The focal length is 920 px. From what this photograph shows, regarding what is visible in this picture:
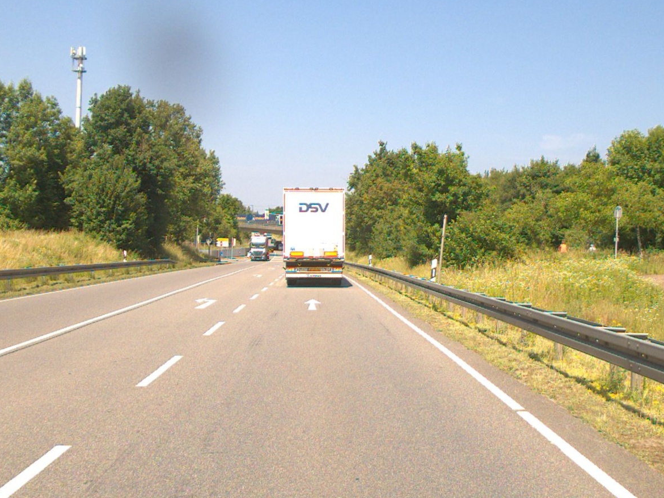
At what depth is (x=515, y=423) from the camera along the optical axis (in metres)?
8.08

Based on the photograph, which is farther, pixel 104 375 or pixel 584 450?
pixel 104 375

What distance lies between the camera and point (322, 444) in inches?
282

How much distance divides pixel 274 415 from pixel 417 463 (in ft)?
7.27

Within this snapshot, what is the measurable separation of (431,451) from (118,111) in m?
68.5

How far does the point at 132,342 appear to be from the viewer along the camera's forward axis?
14.8 meters

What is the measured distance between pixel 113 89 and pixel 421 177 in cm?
3231

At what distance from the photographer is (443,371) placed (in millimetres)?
11430

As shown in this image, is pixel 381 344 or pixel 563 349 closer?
pixel 563 349

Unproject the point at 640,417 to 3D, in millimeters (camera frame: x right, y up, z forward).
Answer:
(2742, -1432, 8116)

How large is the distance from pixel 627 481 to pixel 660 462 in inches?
28.3

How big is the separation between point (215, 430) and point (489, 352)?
620 centimetres

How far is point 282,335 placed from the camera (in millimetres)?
16241

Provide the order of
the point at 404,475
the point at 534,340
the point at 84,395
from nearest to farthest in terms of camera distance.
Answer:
the point at 404,475, the point at 84,395, the point at 534,340

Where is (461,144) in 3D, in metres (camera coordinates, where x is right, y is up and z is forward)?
(7.99, 6.14, 56.40)

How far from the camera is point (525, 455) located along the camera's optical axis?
6807mm

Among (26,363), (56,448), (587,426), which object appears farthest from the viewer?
(26,363)

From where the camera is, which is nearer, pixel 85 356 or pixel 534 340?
pixel 85 356

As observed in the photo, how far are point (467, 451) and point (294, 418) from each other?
199cm

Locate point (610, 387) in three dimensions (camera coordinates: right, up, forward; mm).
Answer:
(2925, -1384, 9575)

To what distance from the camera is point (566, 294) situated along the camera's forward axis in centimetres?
2354

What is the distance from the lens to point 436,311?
868 inches

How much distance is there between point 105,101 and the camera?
239ft
